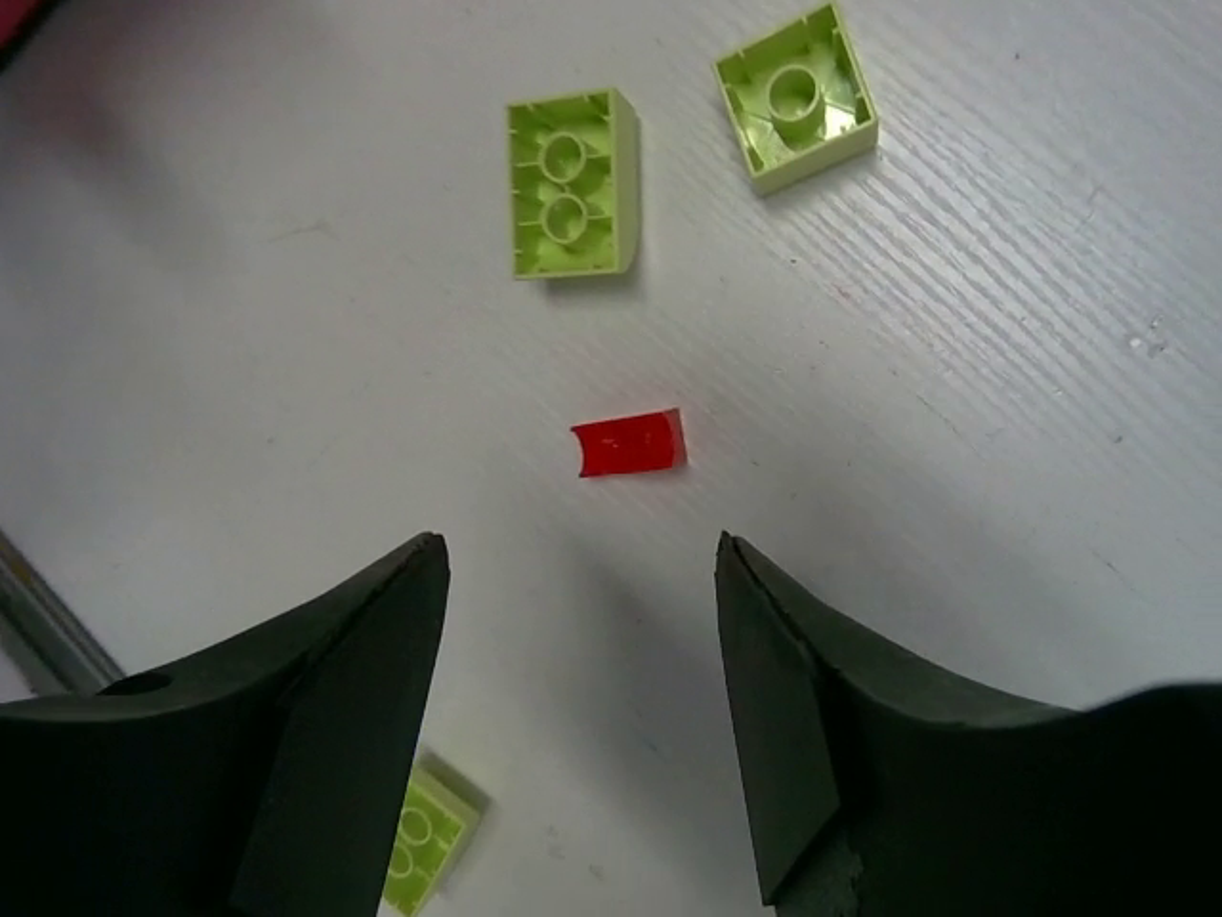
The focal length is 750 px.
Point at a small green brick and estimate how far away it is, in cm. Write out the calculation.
Pixel: (799, 104)
Endpoints: (734, 127), (860, 72)
Size in pixels = √((860 - 734)² + (127 - 72)²) = 137 px
Real size ≈ 3.1 cm
Distance from the camera = focal length · real size / size in pixels = 750 · 3.1 / 137 = 17.0 cm
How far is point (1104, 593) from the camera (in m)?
0.19
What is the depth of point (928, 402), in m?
0.20
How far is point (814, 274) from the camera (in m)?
0.20
